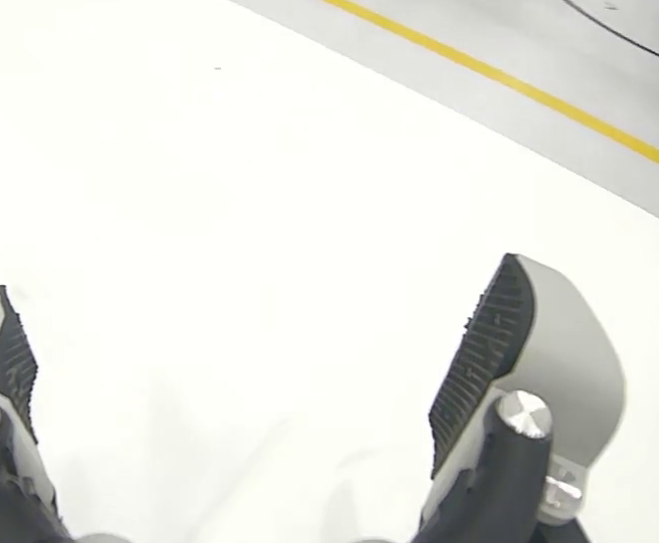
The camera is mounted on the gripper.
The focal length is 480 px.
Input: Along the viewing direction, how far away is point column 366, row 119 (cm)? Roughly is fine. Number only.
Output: 36
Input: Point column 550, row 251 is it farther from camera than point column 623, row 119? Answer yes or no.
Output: no
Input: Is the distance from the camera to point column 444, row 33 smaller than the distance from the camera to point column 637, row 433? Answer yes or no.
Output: no
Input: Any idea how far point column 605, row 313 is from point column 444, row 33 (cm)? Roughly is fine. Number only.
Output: 196
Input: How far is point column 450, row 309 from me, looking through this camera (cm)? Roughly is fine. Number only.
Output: 28
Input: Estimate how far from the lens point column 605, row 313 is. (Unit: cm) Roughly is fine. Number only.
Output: 31
